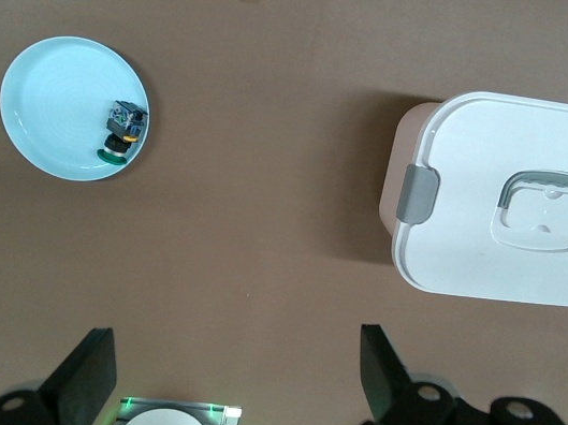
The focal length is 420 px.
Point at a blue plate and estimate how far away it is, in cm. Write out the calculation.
Position in the image: (61, 86)
Endpoints: (43, 169), (99, 43)
Apparent size = √((99 - 43)² + (169 - 43)²) = 138 px
Physical size ≈ 18.5 cm
Distance from the camera = focal length · physical size / apparent size = 420 · 18.5 / 138 = 56.3 cm
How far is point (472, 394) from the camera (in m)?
0.728
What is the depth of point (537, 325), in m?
0.700
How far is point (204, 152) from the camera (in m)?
0.580
